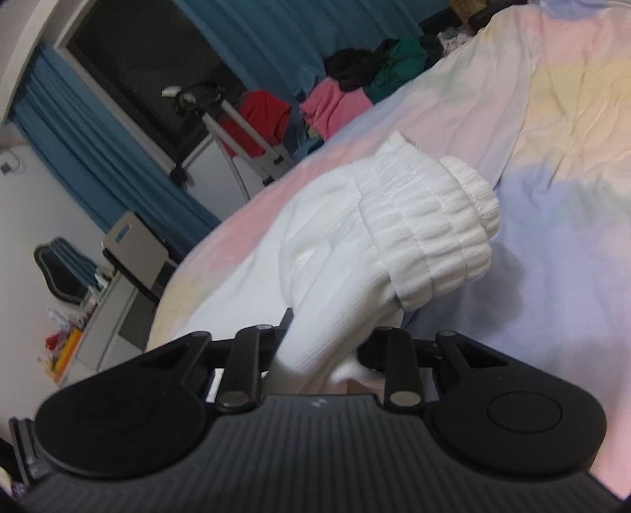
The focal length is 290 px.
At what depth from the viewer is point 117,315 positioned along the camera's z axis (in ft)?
4.273

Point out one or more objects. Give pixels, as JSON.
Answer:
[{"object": "sock", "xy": [394, 236]}]

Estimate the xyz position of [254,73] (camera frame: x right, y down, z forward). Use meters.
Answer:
(-0.365, -0.971, 1.384)

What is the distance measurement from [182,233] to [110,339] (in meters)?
0.976

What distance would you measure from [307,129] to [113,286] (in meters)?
1.406

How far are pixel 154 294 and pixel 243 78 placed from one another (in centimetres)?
130.0

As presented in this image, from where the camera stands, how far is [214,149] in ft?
5.631

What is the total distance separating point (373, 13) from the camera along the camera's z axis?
1146 millimetres

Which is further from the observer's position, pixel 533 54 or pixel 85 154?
pixel 85 154

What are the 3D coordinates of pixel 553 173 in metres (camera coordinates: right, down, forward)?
(0.210, -0.068, 0.195)

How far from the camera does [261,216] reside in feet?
1.944

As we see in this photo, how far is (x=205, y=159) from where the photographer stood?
5.758ft

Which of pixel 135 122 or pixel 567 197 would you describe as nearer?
pixel 567 197

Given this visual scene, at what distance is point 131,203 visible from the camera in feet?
5.955

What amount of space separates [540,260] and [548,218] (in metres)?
0.040

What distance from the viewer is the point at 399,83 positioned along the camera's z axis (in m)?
0.932

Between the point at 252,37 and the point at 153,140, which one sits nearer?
the point at 252,37

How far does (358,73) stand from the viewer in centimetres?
112.6
